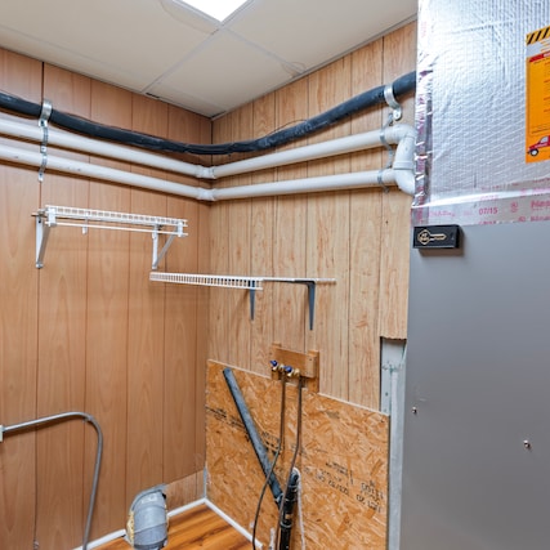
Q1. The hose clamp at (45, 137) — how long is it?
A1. 0.37 meters.

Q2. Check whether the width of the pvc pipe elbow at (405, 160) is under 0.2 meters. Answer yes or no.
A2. Yes.

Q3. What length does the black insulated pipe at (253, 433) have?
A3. 0.73 meters.

